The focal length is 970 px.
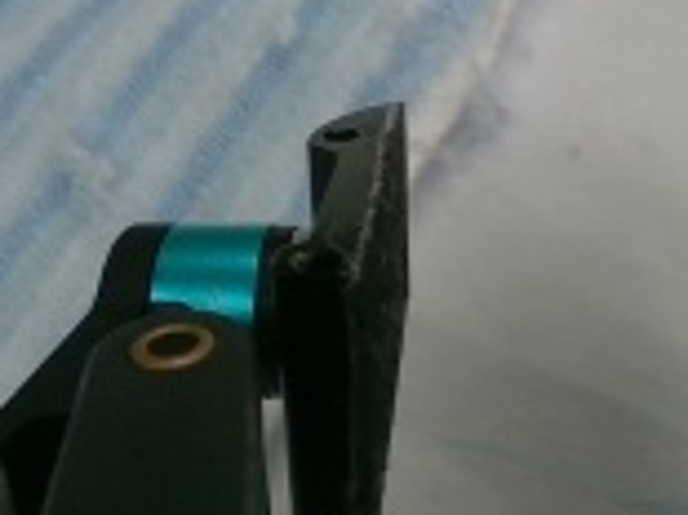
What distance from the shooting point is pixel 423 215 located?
135 millimetres

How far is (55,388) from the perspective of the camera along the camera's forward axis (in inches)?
2.97

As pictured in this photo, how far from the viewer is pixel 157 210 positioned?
14.5 cm

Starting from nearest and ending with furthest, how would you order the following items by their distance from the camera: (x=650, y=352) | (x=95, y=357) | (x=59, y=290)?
1. (x=95, y=357)
2. (x=650, y=352)
3. (x=59, y=290)

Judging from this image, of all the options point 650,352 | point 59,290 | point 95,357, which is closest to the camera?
point 95,357

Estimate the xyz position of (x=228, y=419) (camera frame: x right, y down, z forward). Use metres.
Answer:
(-0.007, 0.010, 0.064)

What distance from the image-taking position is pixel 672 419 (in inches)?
4.54

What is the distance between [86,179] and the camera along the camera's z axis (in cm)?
15.1

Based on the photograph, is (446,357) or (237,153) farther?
(237,153)

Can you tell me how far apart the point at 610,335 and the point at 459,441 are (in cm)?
2.3

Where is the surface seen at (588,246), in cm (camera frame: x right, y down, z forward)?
(3.3, -0.1, 12.7)

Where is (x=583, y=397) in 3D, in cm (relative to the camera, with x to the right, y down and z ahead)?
(3.0, 1.7, 11.9)

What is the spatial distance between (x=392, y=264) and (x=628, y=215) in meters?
0.050

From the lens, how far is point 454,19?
14.9 cm

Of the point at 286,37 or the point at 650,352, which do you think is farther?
the point at 286,37

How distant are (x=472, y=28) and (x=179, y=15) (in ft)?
0.163

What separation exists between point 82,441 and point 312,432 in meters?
0.020

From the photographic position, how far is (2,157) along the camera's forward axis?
0.156 meters

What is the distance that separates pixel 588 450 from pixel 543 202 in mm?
34

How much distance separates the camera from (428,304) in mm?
129

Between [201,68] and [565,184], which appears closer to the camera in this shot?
[565,184]

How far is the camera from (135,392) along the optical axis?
0.220ft

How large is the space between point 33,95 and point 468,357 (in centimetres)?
8.5
